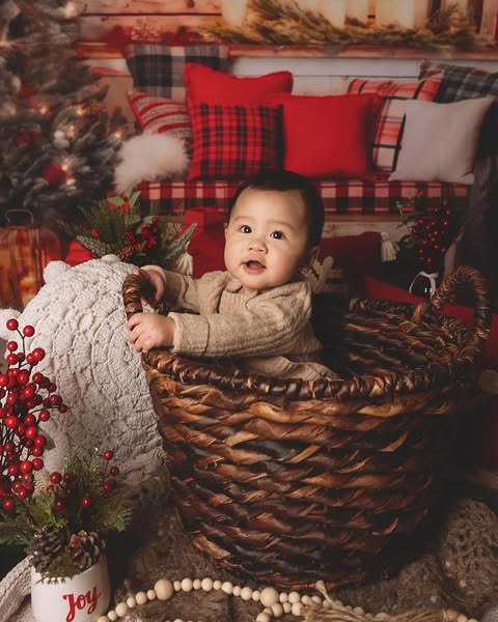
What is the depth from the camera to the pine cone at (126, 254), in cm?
135.1
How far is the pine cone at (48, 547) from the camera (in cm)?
81.4
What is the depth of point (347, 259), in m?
1.450
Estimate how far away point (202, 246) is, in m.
1.326
